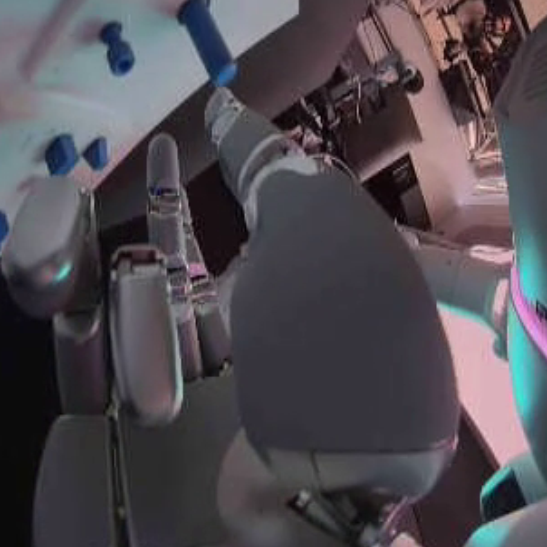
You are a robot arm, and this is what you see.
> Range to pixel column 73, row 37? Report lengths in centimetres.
6.3 centimetres from the camera.
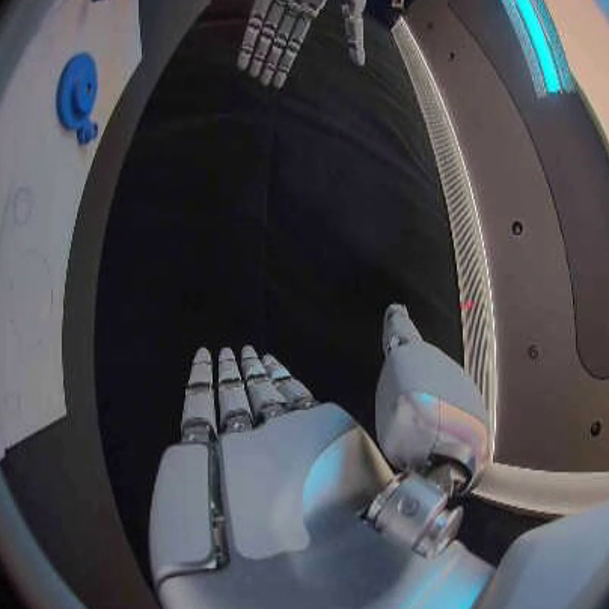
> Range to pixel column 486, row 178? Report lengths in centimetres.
100.9 centimetres from the camera.
